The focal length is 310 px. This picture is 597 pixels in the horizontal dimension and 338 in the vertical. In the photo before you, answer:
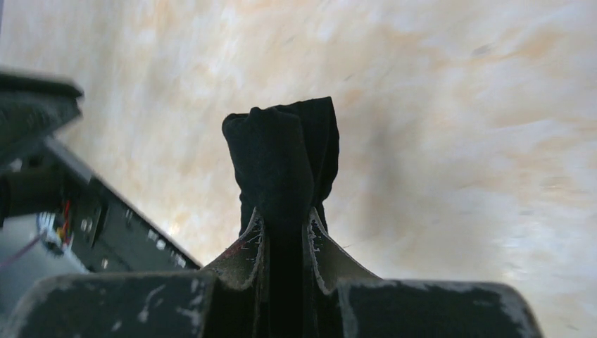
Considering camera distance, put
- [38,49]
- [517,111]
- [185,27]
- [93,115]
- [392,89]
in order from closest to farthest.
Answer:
[517,111]
[392,89]
[185,27]
[93,115]
[38,49]

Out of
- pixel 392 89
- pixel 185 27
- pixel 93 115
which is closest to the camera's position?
pixel 392 89

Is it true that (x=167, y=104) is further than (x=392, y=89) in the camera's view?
Yes

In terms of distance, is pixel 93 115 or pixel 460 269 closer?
pixel 460 269

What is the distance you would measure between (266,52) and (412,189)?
162 millimetres

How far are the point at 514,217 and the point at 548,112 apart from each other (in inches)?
2.51

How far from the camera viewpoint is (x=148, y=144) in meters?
0.332

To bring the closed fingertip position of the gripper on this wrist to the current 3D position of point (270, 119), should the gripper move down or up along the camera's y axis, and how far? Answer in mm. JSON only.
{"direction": "up", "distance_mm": 40}

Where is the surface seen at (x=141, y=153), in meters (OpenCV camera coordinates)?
(-0.176, -0.019, 0.339)

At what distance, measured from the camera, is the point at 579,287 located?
0.561ft

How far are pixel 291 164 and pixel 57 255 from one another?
483 mm

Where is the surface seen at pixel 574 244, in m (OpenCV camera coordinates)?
(0.157, 0.042, 0.171)

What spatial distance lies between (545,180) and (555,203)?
0.045 ft

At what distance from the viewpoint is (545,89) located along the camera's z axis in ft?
0.565

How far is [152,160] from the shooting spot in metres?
0.332

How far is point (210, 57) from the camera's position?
28.4 centimetres

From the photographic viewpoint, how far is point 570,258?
0.564 ft

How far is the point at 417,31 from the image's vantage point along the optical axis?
0.660 feet

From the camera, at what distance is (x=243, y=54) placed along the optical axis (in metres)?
0.267

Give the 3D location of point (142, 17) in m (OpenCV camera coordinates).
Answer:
(-0.168, -0.165, 0.324)

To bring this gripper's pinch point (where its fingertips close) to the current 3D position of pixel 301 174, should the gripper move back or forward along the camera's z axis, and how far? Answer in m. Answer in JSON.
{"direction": "back", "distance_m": 0.032}

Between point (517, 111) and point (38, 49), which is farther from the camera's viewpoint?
point (38, 49)

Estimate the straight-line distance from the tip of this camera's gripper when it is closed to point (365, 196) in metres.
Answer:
0.093

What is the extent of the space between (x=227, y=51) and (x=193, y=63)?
0.042m

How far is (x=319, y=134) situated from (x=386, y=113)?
99mm

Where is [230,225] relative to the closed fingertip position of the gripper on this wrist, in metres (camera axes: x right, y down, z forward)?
(-0.060, 0.031, 0.138)

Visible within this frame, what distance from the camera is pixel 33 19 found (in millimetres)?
427
